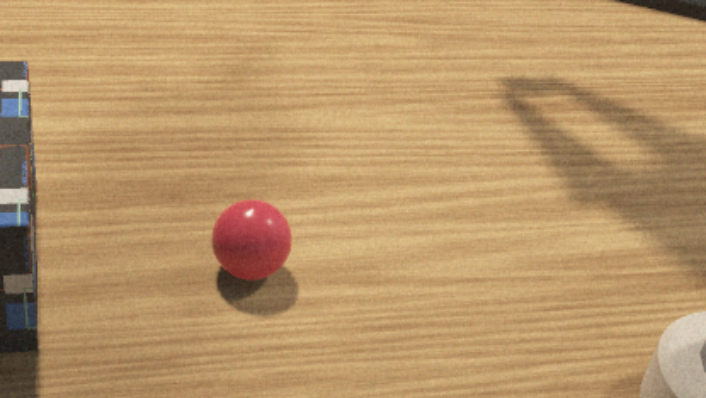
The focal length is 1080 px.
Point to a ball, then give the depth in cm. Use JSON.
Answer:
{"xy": [252, 238], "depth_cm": 51.8}

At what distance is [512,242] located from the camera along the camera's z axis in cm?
59.7

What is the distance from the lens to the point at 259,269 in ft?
1.72

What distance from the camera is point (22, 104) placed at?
0.51 m

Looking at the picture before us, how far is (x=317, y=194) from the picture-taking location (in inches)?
23.95

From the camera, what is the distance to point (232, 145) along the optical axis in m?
0.64
